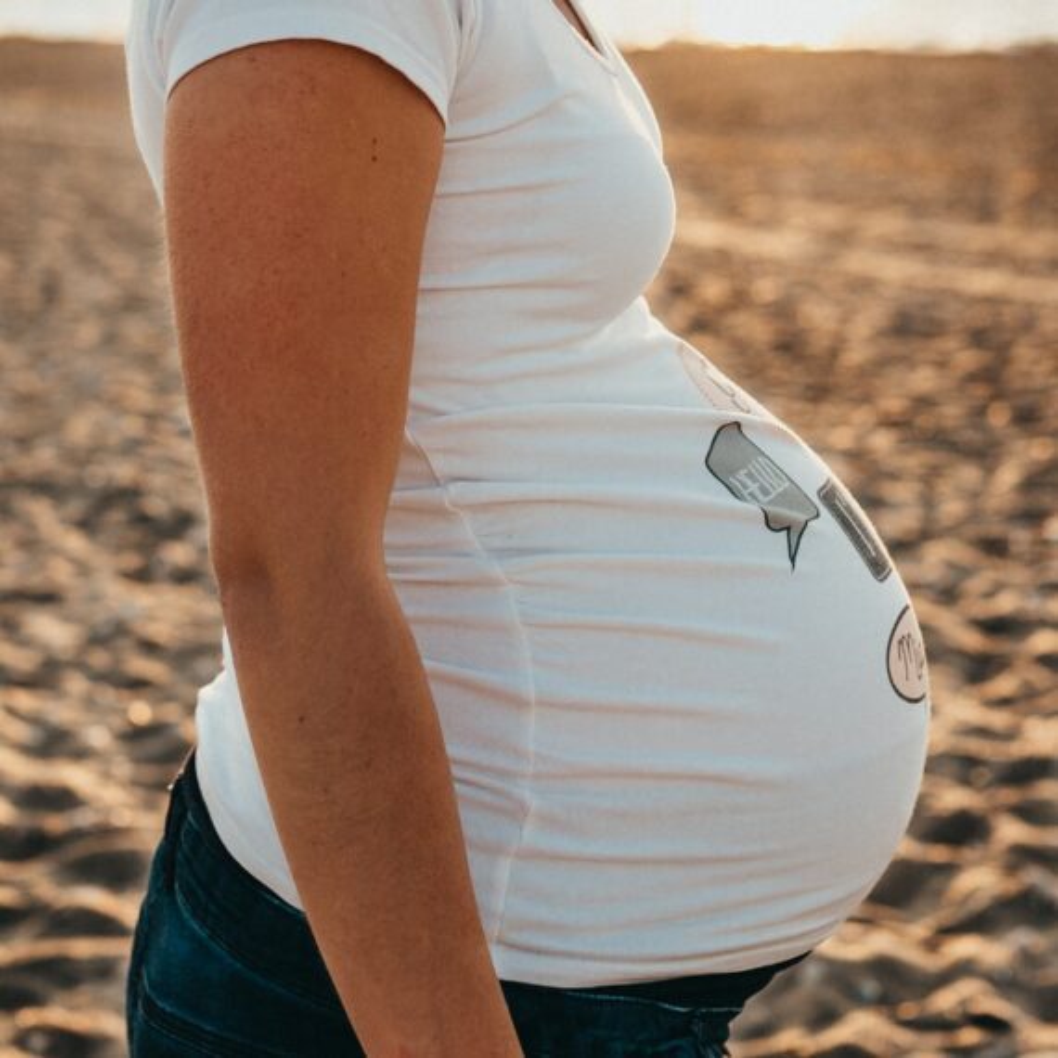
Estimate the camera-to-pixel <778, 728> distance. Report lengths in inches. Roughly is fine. 40 in
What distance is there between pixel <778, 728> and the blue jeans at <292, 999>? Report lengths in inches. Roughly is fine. 9 in
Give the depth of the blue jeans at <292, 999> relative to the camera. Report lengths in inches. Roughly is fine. 40 in
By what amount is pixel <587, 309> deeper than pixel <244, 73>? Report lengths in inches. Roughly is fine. 5 in
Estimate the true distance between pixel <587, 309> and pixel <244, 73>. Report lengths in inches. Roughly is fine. 8 in
